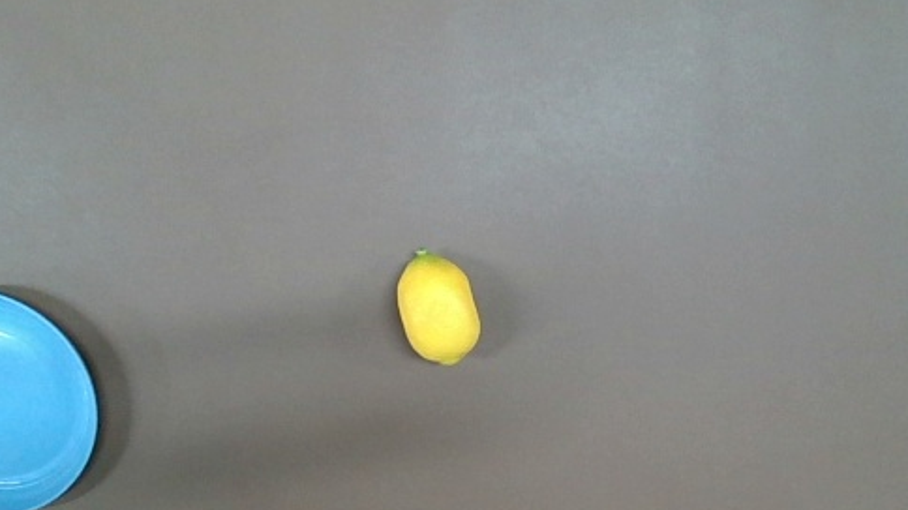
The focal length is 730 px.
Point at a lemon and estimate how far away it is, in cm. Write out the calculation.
Location: (436, 308)
Opposite edges: (419, 250), (454, 365)
Span in pixels = sqrt((454 - 419)^2 + (365 - 250)^2) = 120 px
True span ≈ 9.5 cm
Depth = focal length * true span / span in pixels = 730 * 9.5 / 120 = 57.8 cm
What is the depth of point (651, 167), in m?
0.585
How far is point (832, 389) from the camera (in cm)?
62.3
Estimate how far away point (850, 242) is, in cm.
59.7
